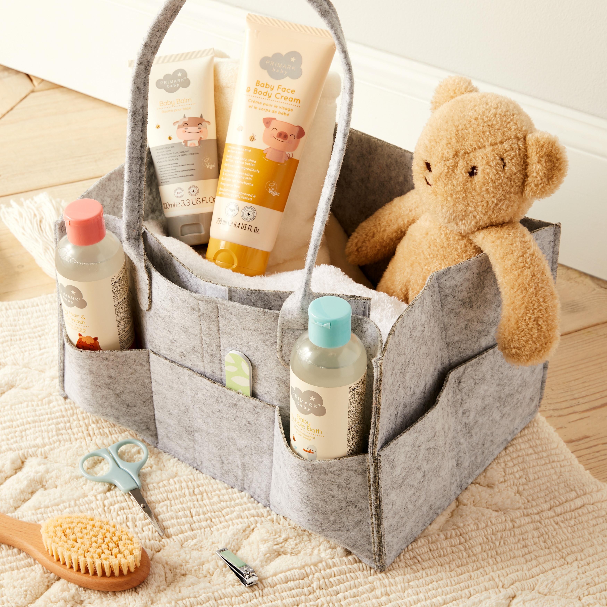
[request] I'm curious how wide the teddy bear is. In metres, please.
[reply] around 0.154 m
[request] For a two-finger grasp, how wide is the clear bottle with pink cap near x=93, y=281 (metres)?
[reply] around 0.054 m
[request] How wide do my fingers need to spread to hold the baby nail scissors (metres)?
[reply] around 0.044 m
[request] How far should the jaws open to grab the yellow lotion tube near x=266, y=138 (metres)?
[reply] around 0.061 m
[request] the clear bottle with teal cap near x=328, y=385 broader than 0.078 m
[reply] no
[request] What's the overall length of the yellow lotion tube near x=266, y=138 (metres)?
[reply] around 0.202 m
[request] Distance between the baby nail scissors near x=124, y=474 and the folded towel in basket near x=292, y=283 please
In metres, please.
[reply] around 0.212 m
